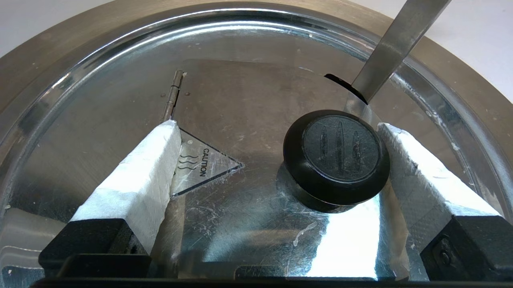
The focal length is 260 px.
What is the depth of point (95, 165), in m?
0.129
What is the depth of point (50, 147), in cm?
13.0
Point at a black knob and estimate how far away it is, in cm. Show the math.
Position in the image: (335, 153)
Endpoints: (303, 115), (368, 198)
Size in pixels = √((368 − 303)² + (198 − 115)²) = 105 px
Real size ≈ 4.5 cm
Depth = focal length × real size ÷ size in pixels = 260 × 4.5 ÷ 105 = 11.1 cm
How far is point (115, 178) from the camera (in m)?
0.098
